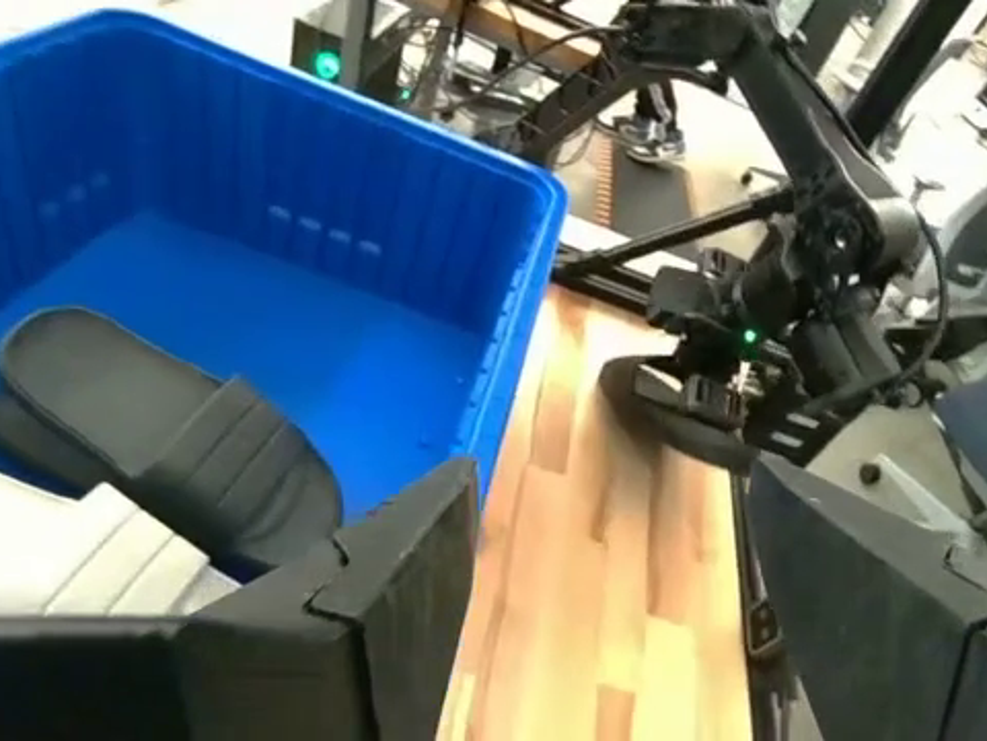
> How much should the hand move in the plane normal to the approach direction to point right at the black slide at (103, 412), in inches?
11.8 left / 4.2 down
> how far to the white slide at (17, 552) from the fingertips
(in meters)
0.381
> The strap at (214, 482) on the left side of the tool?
Yes.
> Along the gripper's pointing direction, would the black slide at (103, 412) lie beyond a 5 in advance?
Yes.
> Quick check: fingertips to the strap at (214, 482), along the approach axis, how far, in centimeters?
26.1
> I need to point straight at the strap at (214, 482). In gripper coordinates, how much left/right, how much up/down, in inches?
8.9 left / 5.7 down
